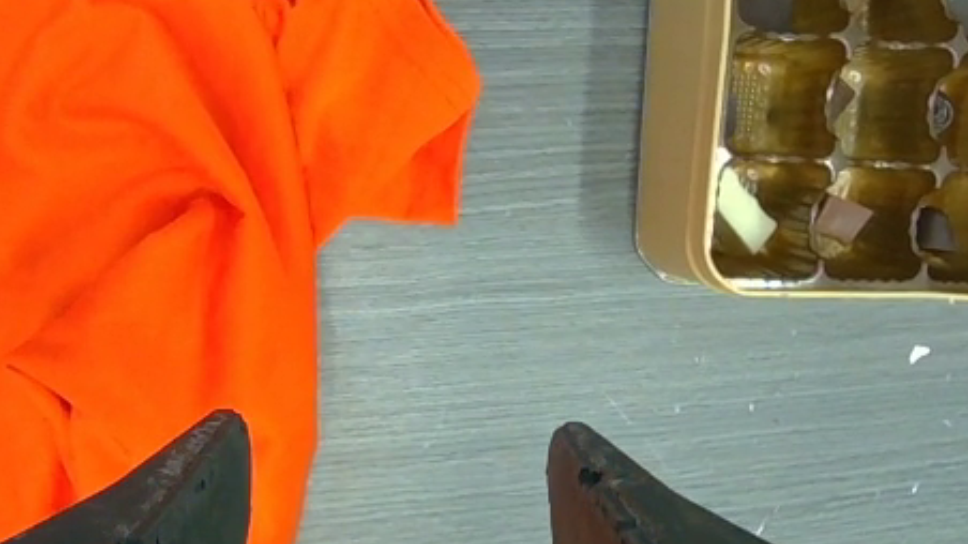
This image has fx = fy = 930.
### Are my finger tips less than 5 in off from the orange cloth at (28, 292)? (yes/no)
no

